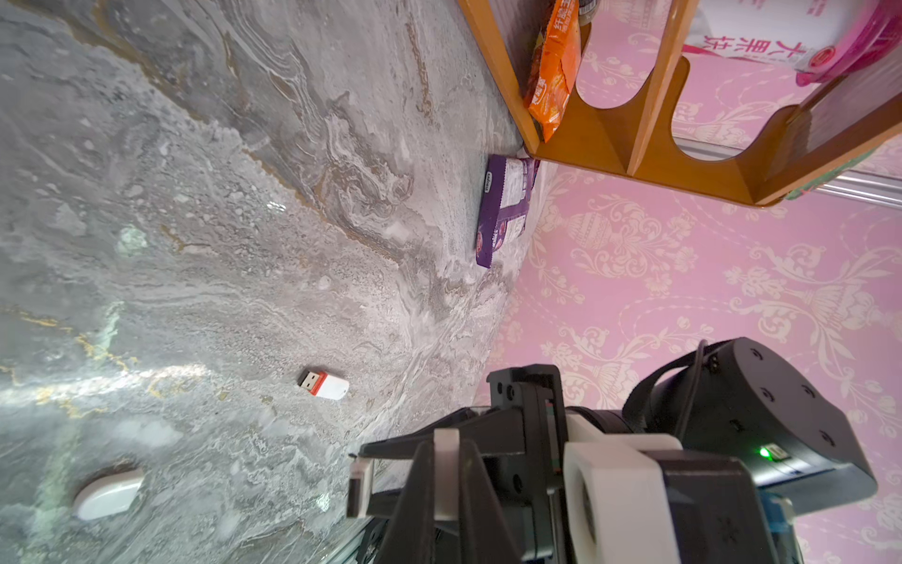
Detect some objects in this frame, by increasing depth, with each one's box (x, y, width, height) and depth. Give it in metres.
white USB flash drive: [300, 371, 50, 29], 0.246 m
orange snack bag: [524, 0, 57, 142], 0.342 m
purple box: [476, 155, 62, 113], 0.426 m

